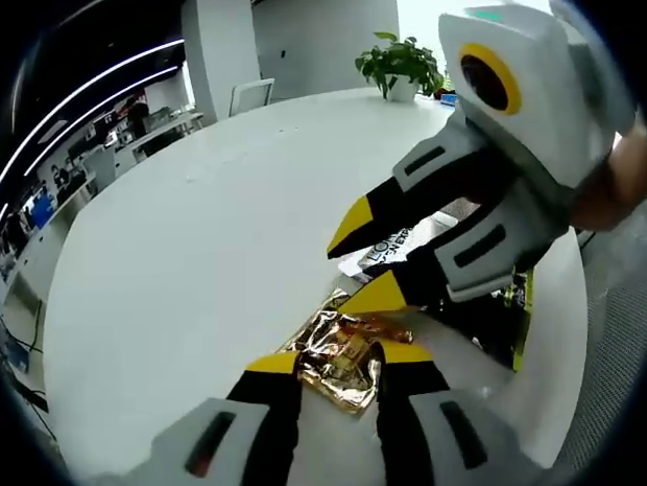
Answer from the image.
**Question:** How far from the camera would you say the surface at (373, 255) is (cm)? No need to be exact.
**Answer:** About 17 cm from the camera.

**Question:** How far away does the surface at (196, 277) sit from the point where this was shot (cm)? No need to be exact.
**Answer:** Around 17 cm.

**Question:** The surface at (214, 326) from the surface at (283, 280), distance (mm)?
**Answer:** It's about 64 mm.

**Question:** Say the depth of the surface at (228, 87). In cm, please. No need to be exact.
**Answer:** Looks like 196 cm.

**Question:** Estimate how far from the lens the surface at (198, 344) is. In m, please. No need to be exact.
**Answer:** Somewhere near 0.13 m.

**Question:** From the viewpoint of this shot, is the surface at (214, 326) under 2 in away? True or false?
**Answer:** False

